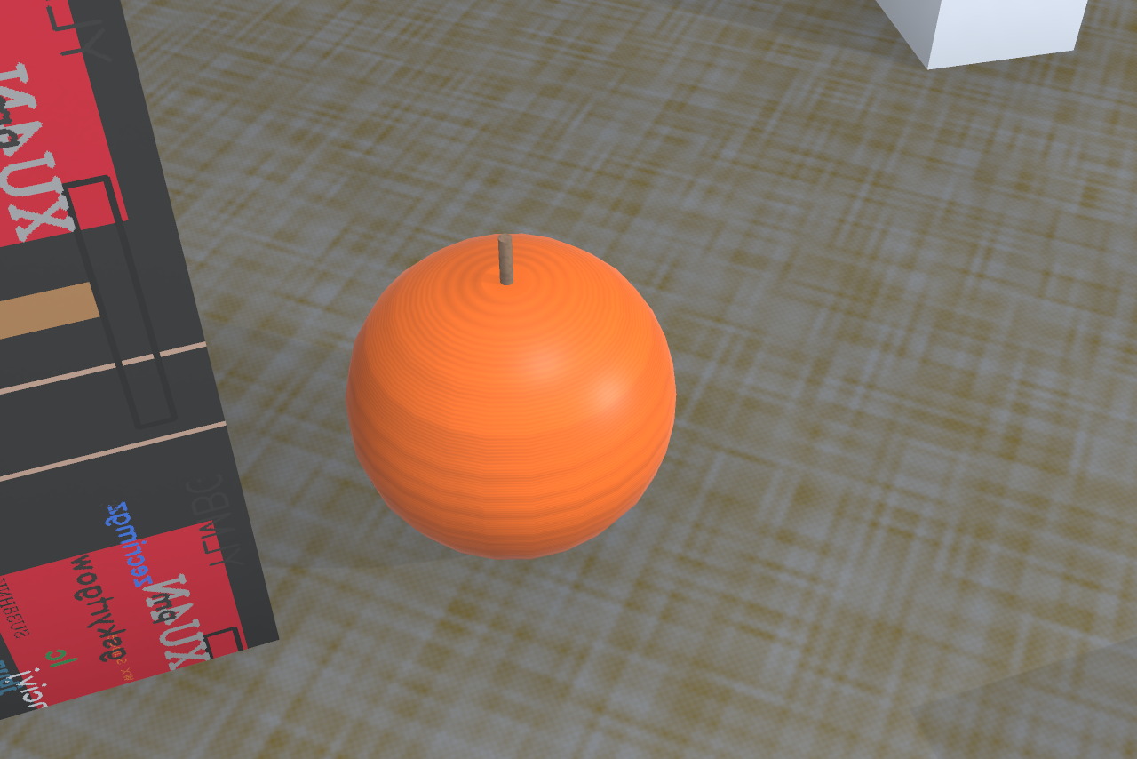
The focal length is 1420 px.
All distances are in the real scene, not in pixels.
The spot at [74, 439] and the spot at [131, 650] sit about 0.056 meters from each other.
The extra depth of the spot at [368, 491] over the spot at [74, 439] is 0.079 meters.
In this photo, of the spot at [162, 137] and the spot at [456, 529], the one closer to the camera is the spot at [456, 529].
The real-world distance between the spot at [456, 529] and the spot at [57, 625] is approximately 0.072 meters.
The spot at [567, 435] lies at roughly 0.252 meters from the camera.
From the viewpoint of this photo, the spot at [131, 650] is 0.262 meters away.
